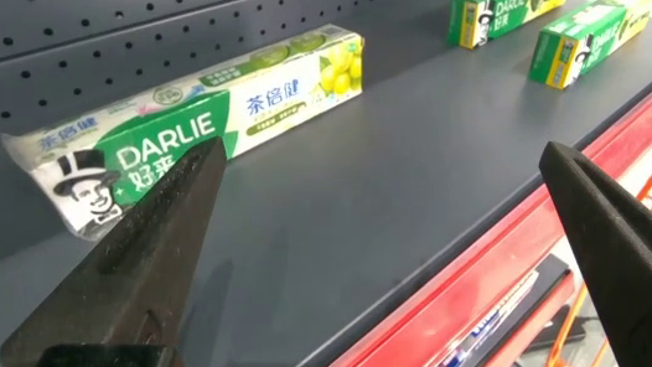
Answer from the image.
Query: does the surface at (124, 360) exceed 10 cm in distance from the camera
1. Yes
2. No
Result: 2
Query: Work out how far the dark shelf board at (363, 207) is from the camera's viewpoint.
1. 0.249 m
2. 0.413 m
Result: 1
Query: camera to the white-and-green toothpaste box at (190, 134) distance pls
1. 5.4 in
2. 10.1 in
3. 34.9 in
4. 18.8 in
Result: 2
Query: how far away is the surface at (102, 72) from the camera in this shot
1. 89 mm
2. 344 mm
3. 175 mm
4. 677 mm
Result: 2
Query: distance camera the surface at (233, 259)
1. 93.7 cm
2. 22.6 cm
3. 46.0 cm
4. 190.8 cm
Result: 2
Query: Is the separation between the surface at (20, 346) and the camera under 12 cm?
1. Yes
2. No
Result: 1
